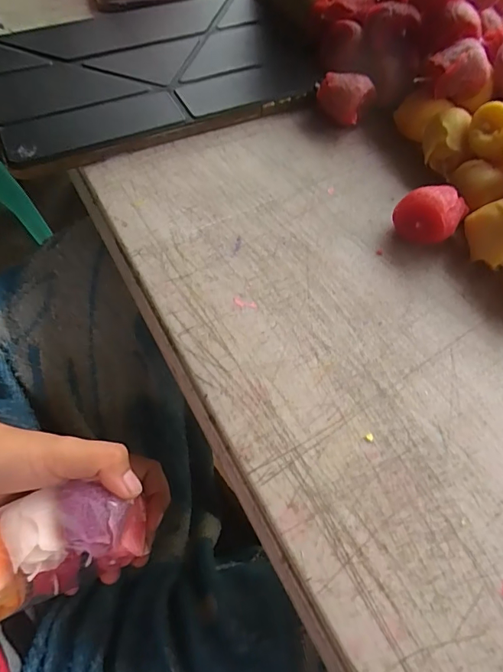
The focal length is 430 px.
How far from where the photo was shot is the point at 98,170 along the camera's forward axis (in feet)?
1.03

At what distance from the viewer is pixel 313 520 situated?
0.685 feet

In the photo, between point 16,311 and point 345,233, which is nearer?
point 345,233

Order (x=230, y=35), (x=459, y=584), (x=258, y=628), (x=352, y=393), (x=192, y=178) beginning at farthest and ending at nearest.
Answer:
(x=230, y=35), (x=192, y=178), (x=258, y=628), (x=352, y=393), (x=459, y=584)

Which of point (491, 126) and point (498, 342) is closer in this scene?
point (498, 342)

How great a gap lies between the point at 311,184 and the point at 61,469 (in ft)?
0.83

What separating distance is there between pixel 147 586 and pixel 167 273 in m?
0.23

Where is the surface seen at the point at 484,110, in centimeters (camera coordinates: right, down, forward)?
(16.4, -15.8, 30.3)

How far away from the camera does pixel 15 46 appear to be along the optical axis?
373 millimetres

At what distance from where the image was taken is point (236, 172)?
0.32 m

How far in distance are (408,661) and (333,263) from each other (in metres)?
0.21

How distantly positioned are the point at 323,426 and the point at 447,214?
0.511 ft

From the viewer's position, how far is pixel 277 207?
30.9 centimetres

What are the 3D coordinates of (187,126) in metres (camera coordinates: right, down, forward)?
(-0.049, -0.162, 0.334)

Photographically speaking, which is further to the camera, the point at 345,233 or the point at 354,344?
the point at 345,233

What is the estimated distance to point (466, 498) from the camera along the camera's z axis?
0.704 ft

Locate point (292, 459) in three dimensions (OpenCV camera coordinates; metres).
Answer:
(0.021, 0.064, 0.222)

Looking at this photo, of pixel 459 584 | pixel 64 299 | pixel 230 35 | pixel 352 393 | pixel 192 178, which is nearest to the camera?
pixel 459 584

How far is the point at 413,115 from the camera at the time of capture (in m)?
0.34

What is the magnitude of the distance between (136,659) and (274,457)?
0.582 feet

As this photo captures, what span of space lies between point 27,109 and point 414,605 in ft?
1.33

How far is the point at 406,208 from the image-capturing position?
286 millimetres

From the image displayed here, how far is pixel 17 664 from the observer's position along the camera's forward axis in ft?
0.89
